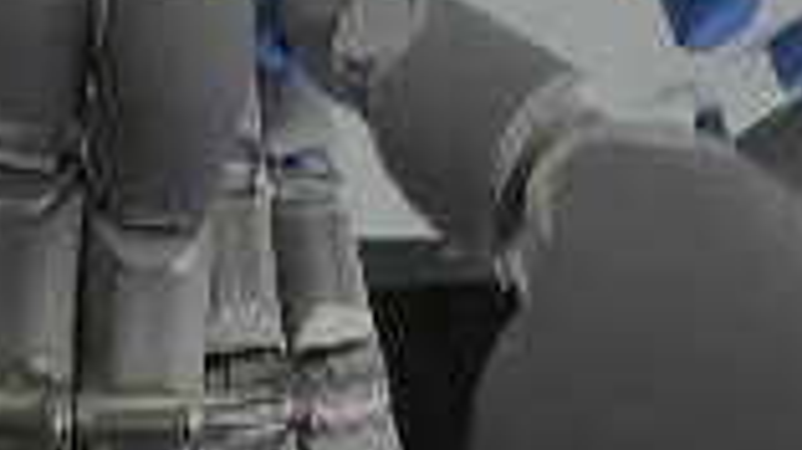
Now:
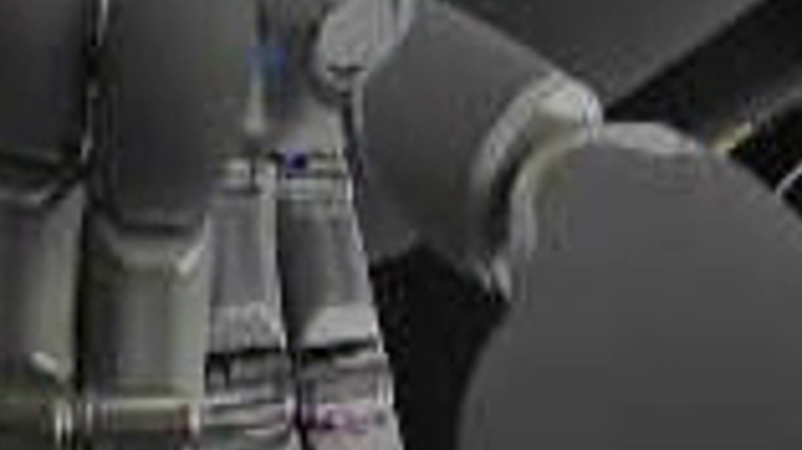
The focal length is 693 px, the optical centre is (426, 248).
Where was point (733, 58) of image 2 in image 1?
out of view
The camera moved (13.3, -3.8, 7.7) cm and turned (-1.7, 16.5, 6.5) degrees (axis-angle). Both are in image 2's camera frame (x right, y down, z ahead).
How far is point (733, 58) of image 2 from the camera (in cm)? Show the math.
Same point in image 1: out of view, so can't triangulate
Depth by eye ≈ 123.2 cm
